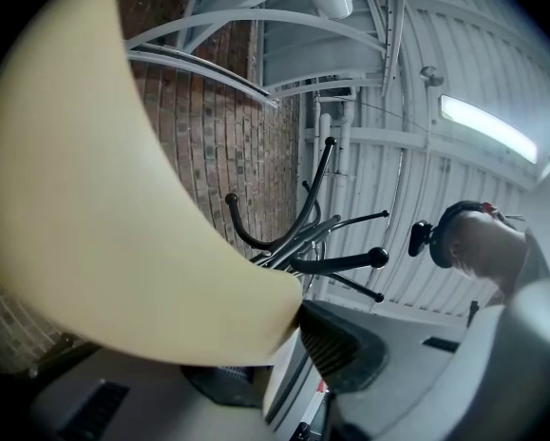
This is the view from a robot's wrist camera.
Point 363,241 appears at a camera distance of 58.9 in.
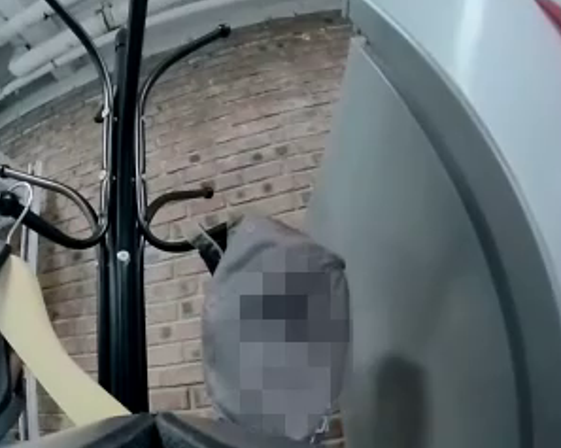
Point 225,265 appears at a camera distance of 8.6 in.
